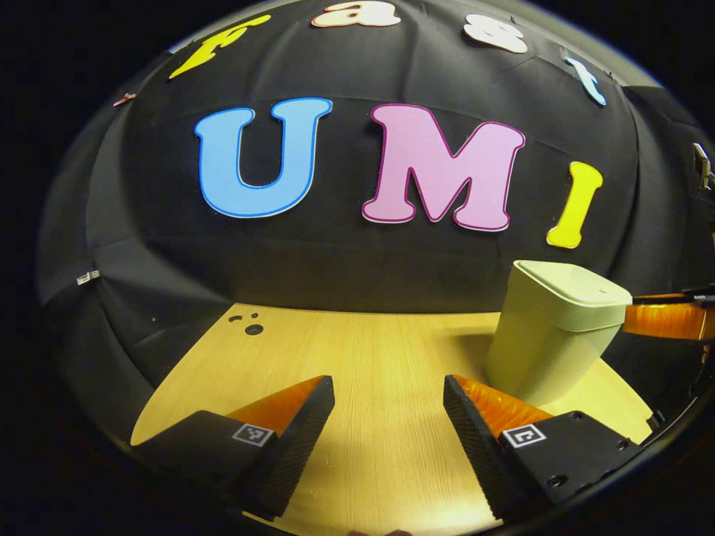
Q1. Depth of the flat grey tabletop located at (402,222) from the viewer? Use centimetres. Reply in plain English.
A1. This image doesn't seem to have a flat grey tabletop in it.

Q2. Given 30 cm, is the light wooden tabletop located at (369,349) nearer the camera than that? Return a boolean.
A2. False

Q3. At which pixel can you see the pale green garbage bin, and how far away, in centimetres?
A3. (553,338), 24.5 cm

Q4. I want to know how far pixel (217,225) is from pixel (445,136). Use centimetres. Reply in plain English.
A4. That's roughly 56.8 cm.

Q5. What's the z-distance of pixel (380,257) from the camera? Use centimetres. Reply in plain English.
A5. That's 55.5 cm.

